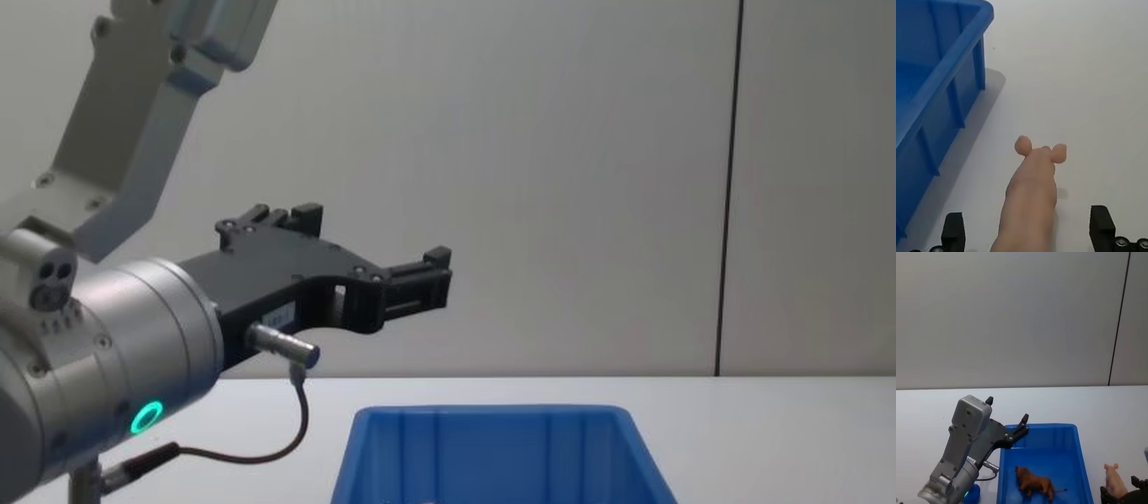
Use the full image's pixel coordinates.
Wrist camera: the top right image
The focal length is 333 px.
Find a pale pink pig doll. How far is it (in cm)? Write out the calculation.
Location: (1026, 215)
Edges: (1001, 212), (1055, 221)
Span in the image = sqrt((1055 - 1001)^2 + (221 - 212)^2) = 55 px
Physical span ≈ 2.8 cm
Distance = focal length * physical span / span in the image = 333 * 2.8 / 55 = 17.0 cm
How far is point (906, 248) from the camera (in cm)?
20.0
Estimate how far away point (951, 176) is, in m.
0.235
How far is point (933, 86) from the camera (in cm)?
19.2
